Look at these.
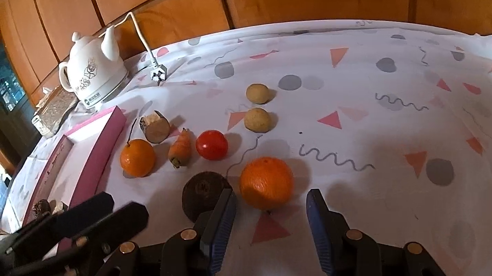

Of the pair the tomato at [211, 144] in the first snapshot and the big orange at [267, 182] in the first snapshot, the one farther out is the tomato.
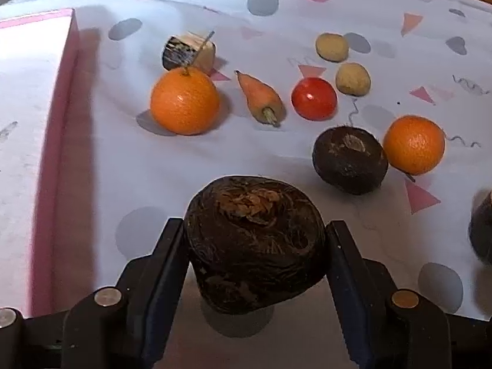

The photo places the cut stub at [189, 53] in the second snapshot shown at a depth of 23.1 cm.
